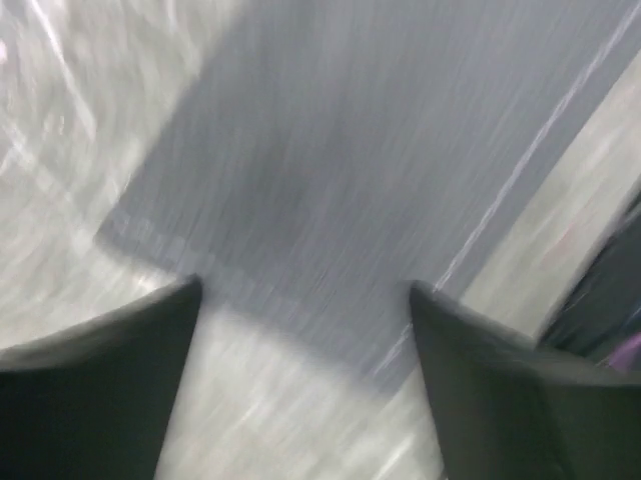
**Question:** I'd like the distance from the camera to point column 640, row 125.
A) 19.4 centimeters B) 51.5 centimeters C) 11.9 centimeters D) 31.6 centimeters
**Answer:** D) 31.6 centimeters

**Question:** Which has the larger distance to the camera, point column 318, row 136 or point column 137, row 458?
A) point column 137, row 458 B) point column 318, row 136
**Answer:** B) point column 318, row 136

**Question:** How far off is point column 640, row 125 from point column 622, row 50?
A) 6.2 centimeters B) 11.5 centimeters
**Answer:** A) 6.2 centimeters

